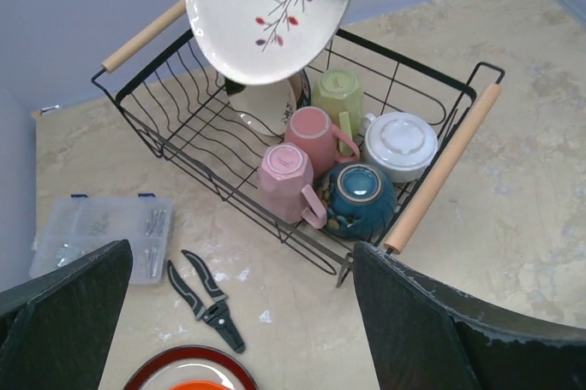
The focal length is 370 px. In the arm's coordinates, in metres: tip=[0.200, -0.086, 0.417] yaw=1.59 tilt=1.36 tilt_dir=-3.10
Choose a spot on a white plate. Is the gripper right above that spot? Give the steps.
White plate: at (266, 22)
Where the gripper would land: (289, 351)
Offset right in the image ~ 0.002 m
Offset up in the image ~ 0.293 m
Image right, in the arm's axes = (cos(yaw), sin(yaw)) = (cos(1.59), sin(1.59)) = (-0.019, 1.000)
Image up, in the arm's axes = (-sin(yaw), cos(yaw)) = (-1.000, -0.019)
Move = offset right * image right + offset up * image up = 0.002 * (-0.019, 1.000) + 0.293 * (-1.000, -0.019) = (-0.293, -0.004) m
New position = tip + move = (0.200, -0.086) + (-0.293, -0.004) = (-0.093, -0.090) m
Length of the move = sqrt((-0.293)**2 + (-0.004)**2) = 0.293 m
Lined up (within 0.02 m)? 0.293 >= 0.02, so no
